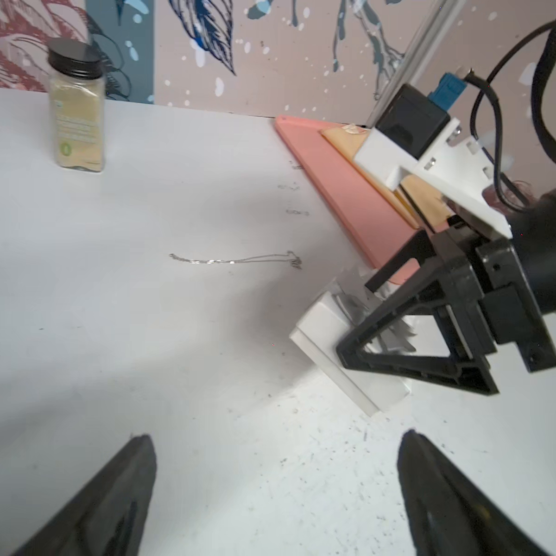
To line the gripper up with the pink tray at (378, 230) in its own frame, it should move 16.0 centimetres to the right and 7.8 centimetres down.
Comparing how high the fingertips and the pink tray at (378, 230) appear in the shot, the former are lower.
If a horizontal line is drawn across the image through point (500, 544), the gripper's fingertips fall above it.
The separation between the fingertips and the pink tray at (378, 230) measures 43.8 centimetres.
